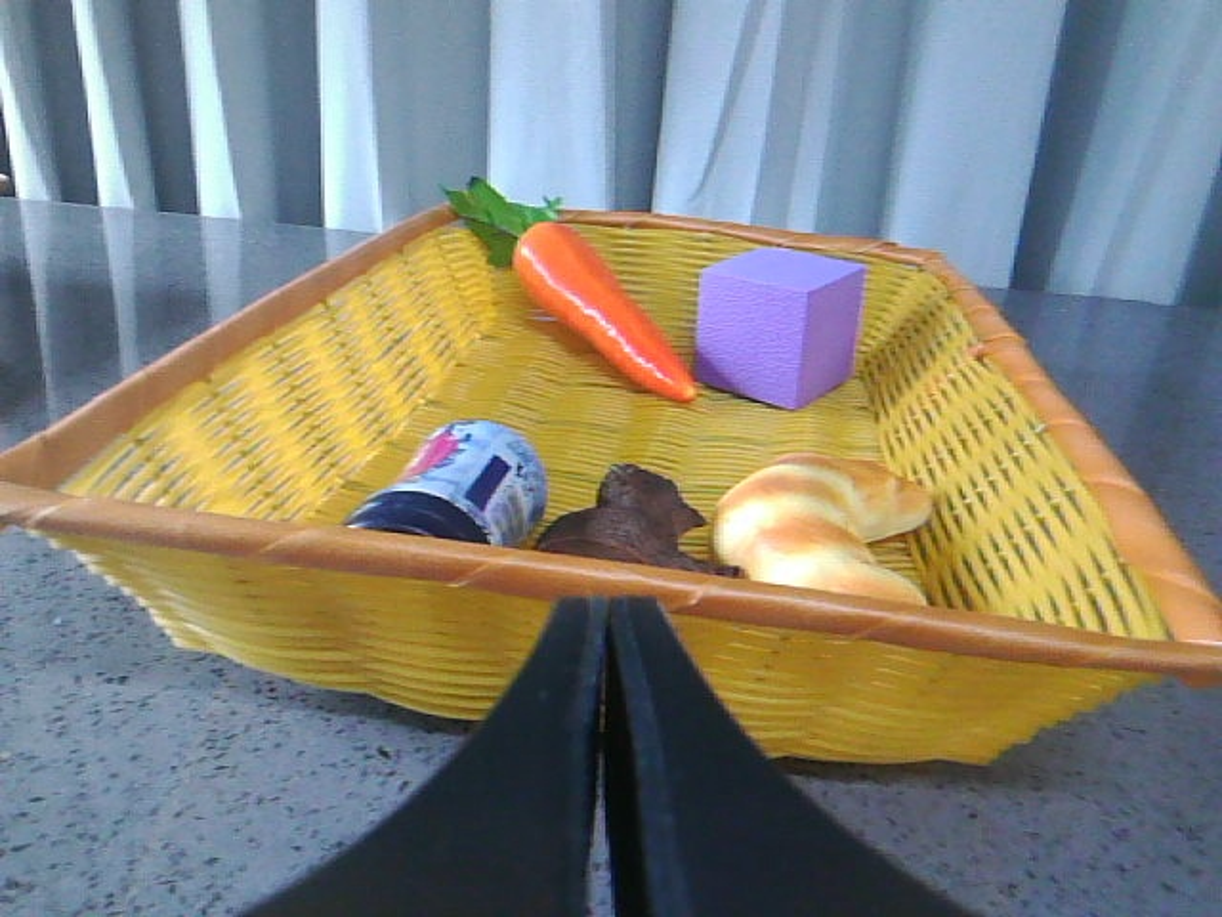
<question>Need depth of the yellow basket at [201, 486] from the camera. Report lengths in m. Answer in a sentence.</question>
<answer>The yellow basket at [201, 486] lies at roughly 0.282 meters from the camera.</answer>
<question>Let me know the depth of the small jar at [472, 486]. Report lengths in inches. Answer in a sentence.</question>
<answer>From where the picture was taken, the small jar at [472, 486] is about 11.0 inches away.</answer>
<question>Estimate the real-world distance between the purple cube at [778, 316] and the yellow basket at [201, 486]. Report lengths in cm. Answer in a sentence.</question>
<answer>The Euclidean distance from the purple cube at [778, 316] to the yellow basket at [201, 486] measures 26.6 centimeters.</answer>
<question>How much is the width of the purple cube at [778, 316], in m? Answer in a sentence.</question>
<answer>The span of the purple cube at [778, 316] from edge to edge is 0.081 meters.</answer>
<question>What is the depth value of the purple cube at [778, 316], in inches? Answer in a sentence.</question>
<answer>The distance from the camera to the purple cube at [778, 316] is 17.4 inches.</answer>
